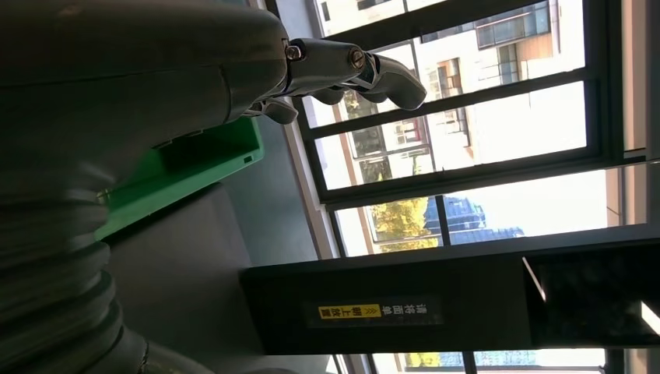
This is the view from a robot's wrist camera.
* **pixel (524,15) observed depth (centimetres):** 255
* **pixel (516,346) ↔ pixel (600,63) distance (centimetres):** 281
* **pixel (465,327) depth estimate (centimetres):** 43
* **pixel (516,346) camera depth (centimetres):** 42
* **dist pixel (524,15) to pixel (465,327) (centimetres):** 289
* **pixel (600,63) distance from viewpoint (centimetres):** 238
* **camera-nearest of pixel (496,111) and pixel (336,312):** pixel (336,312)
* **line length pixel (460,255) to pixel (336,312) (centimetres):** 19
